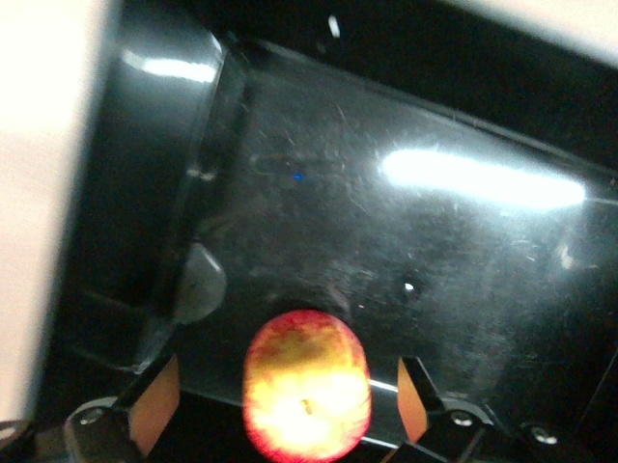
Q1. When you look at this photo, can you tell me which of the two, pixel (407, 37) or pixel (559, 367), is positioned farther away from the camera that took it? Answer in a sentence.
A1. Pixel (559, 367) lies farther out.

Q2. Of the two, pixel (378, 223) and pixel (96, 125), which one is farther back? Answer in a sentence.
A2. Pixel (378, 223) is deeper.

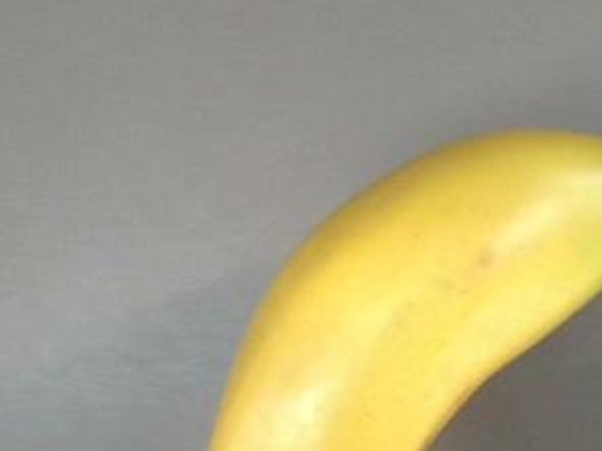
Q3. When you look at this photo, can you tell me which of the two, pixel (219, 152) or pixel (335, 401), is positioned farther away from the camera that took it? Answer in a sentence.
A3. Pixel (219, 152) lies farther out.

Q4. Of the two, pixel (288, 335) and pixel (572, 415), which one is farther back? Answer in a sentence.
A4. Pixel (572, 415) is deeper.

